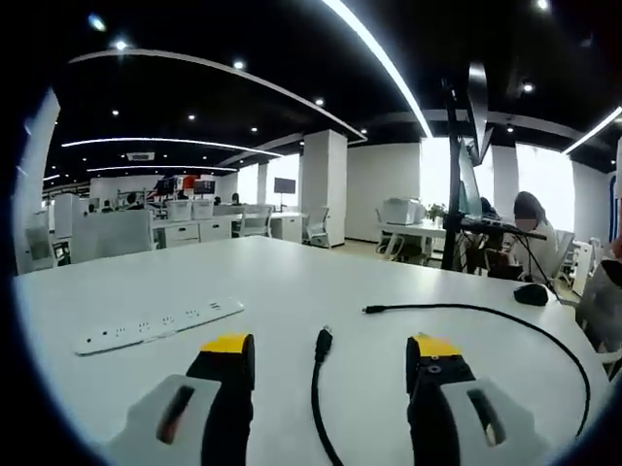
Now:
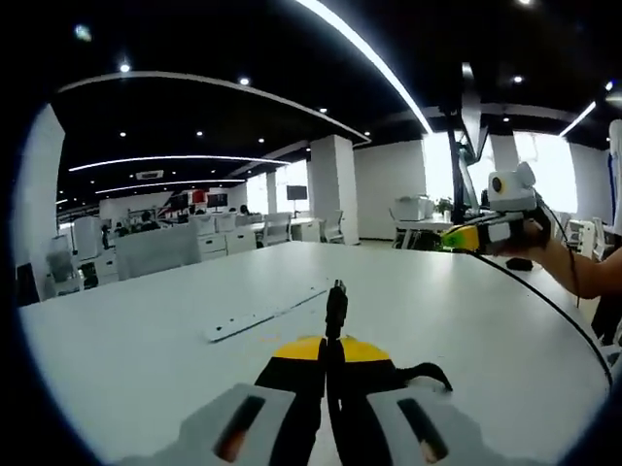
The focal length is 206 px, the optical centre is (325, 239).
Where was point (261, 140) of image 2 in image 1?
[254, 129]
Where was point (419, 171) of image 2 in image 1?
[414, 175]
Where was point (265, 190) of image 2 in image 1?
[256, 181]
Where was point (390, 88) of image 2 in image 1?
[392, 86]
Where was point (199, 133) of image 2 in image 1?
[191, 117]
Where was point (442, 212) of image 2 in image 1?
[433, 218]
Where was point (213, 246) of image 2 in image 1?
[185, 233]
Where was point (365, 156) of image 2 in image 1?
[359, 155]
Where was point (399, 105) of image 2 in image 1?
[400, 105]
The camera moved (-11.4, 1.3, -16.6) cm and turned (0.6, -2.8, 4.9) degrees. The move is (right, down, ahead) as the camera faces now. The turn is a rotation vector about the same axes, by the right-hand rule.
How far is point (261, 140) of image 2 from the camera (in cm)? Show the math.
Match in image 1: (254, 129)
Lens distortion: too large to triangulate
Estimated depth: about 439.4 cm
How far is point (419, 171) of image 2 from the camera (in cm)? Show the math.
Match in image 1: (414, 175)
Lens distortion: too large to triangulate
Estimated depth: about 436.7 cm
